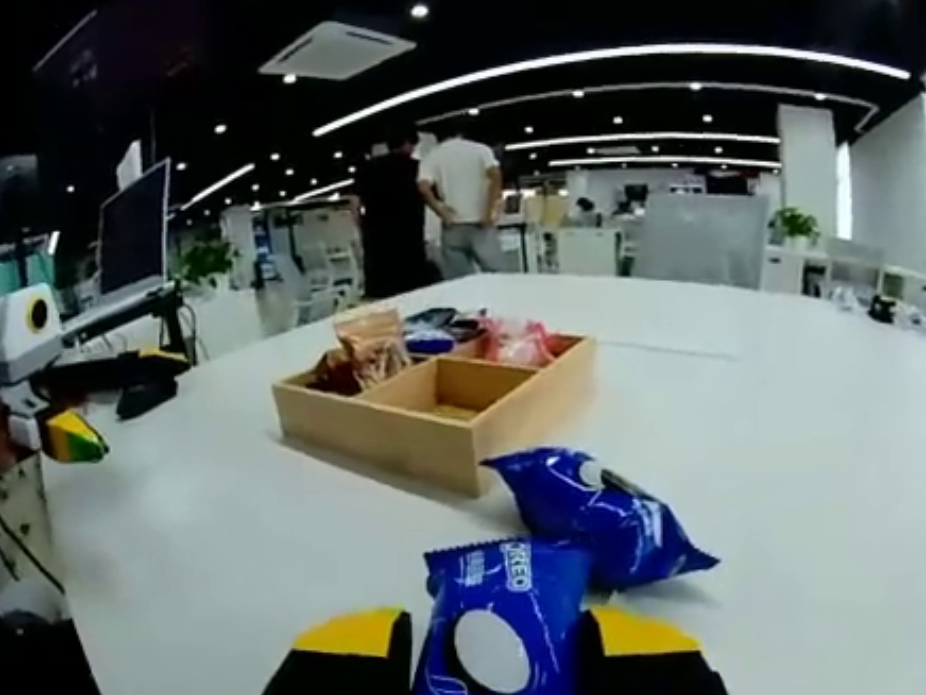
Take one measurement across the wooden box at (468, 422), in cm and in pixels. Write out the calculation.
Real span ≈ 21.9 cm
Endpoints: (310, 446), (575, 407)
Apparent span = √((575 - 310)² + (446 - 407)²) = 268 px
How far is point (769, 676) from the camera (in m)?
0.126
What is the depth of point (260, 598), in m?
0.188
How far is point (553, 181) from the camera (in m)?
5.238
